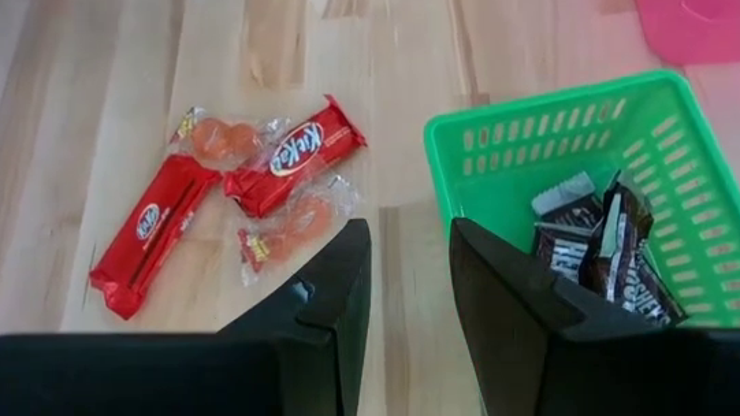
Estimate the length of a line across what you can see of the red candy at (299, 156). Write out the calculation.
Actual span: about 7.4 cm
Endpoints: (238, 203), (346, 120)
Apparent span = sqrt((346 - 238)^2 + (203 - 120)^2) = 136 px
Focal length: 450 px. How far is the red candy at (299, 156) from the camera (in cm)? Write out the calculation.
Depth = focal length * actual span / apparent span = 450 * 7.4 / 136 = 24.5 cm
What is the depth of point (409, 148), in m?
0.252
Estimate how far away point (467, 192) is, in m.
0.235
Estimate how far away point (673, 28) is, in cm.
22.7
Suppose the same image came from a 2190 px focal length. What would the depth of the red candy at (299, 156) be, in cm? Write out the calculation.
Depth = focal length * actual span / apparent span = 2190 * 7.4 / 136 = 119.2 cm
